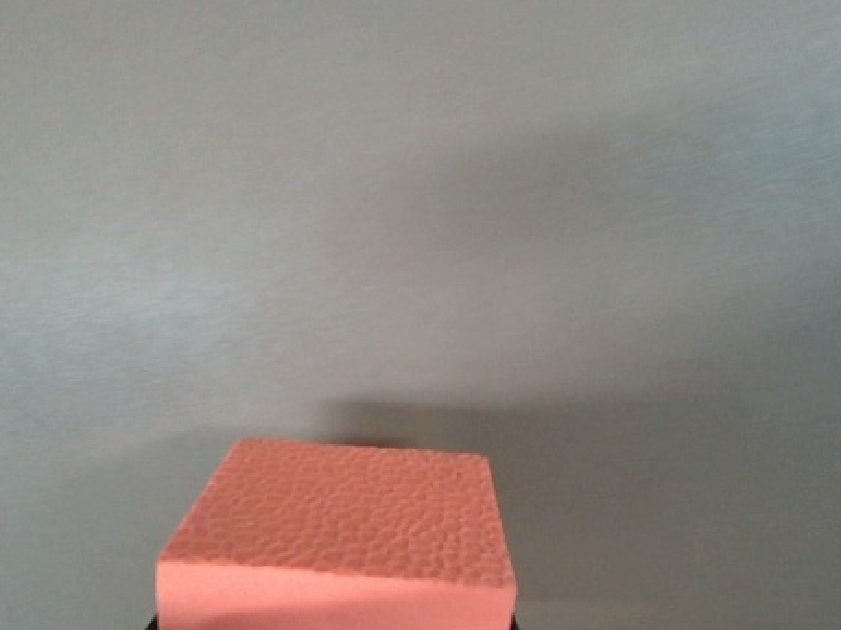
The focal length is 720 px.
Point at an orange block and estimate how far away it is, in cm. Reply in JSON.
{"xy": [336, 583], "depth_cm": 11.6}
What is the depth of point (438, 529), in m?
0.135
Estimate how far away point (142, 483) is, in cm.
22.3
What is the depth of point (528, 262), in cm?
20.4
